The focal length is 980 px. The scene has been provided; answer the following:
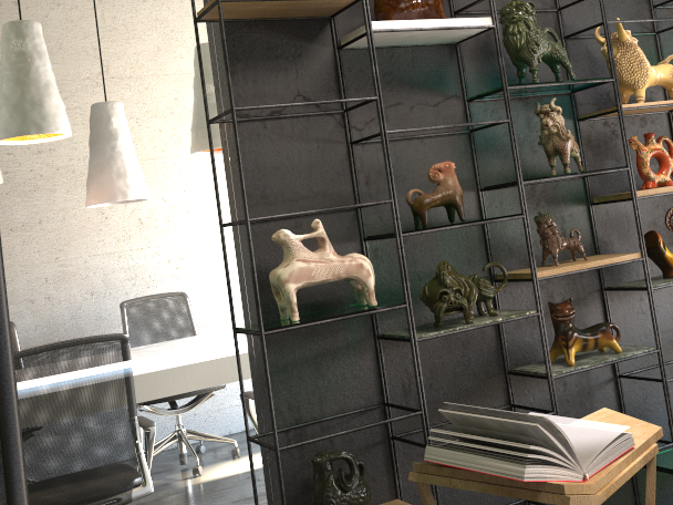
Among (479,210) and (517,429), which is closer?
(517,429)

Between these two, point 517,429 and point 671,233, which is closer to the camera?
point 517,429

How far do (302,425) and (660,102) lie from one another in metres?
1.79

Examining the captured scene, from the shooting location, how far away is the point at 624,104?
3564 mm

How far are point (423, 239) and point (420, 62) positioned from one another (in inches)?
25.4

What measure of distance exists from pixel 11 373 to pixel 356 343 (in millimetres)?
2425

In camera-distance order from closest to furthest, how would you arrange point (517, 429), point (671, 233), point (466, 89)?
point (517, 429)
point (466, 89)
point (671, 233)

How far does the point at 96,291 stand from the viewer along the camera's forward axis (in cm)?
311

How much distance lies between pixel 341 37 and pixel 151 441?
1.46m

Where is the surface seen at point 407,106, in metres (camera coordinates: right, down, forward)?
(0.26, -0.52, 3.49)

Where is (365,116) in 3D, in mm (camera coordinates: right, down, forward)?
(102, -475, 3425)

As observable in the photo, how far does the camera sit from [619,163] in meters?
3.87

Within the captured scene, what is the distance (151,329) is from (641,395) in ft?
6.33

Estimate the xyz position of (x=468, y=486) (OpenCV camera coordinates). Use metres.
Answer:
(0.37, 0.65, 2.81)

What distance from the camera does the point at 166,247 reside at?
10.5ft

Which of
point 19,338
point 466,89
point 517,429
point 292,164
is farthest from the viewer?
point 466,89

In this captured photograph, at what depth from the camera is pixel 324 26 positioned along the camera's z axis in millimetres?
3374

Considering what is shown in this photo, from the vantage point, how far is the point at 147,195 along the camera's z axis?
3181 millimetres

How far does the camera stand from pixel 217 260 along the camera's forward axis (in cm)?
327

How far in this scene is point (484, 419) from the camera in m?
2.80

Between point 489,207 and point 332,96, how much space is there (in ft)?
2.40

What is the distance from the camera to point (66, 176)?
122 inches

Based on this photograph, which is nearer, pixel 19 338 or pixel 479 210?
pixel 19 338
